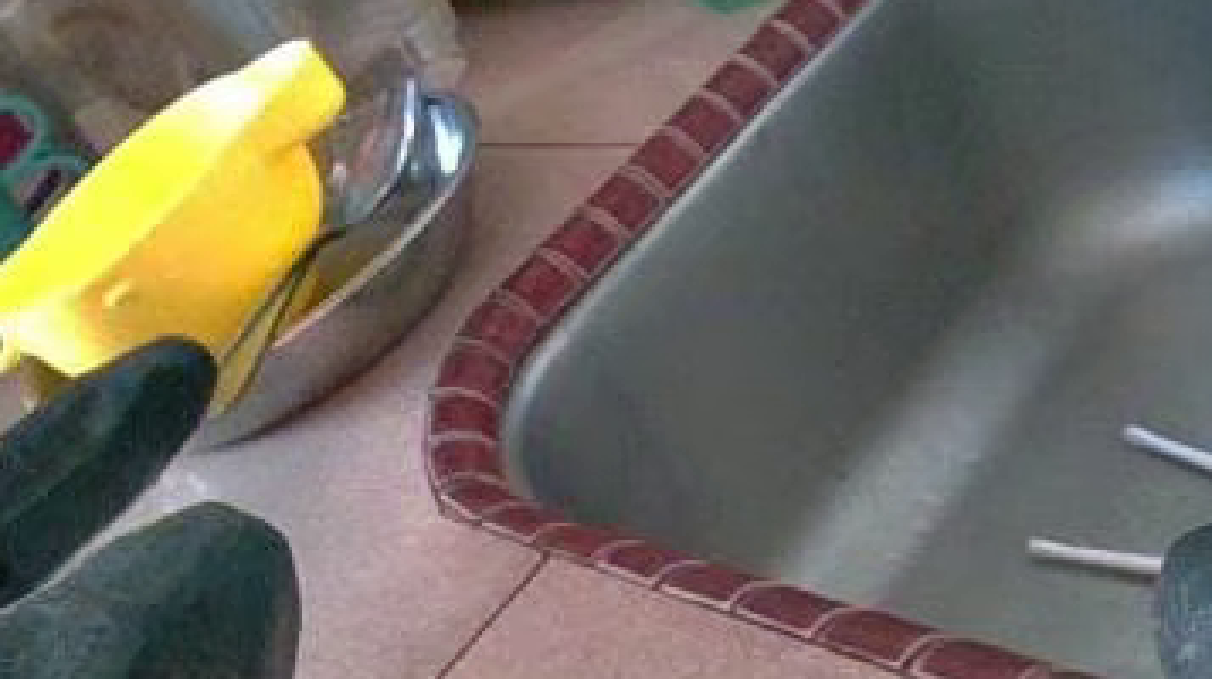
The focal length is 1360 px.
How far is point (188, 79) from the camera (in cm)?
51.8
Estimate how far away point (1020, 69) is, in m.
0.453
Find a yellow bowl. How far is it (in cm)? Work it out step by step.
Position in the image: (198, 208)
Edge pixels: (53, 369), (338, 83)
Size in pixels = sqrt((338 - 53)^2 + (369 - 83)^2) = 404 px
Actual size ≈ 11.4 cm
Distance = focal length * actual size / size in pixels = 1360 * 11.4 / 404 = 38.4 cm
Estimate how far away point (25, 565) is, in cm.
26.8
